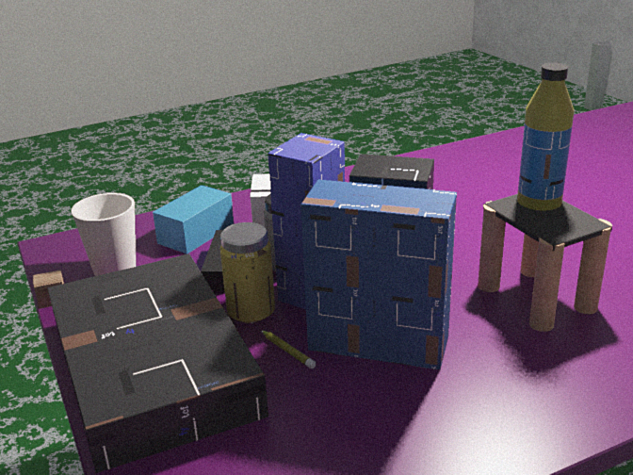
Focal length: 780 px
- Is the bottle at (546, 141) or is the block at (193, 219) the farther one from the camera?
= block
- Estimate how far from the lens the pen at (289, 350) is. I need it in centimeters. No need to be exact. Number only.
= 92
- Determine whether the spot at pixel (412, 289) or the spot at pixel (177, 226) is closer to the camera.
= spot at pixel (412, 289)
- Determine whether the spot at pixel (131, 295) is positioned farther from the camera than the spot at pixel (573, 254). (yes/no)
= no
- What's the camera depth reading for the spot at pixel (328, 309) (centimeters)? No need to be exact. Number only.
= 89
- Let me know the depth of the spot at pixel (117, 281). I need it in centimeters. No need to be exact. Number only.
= 97
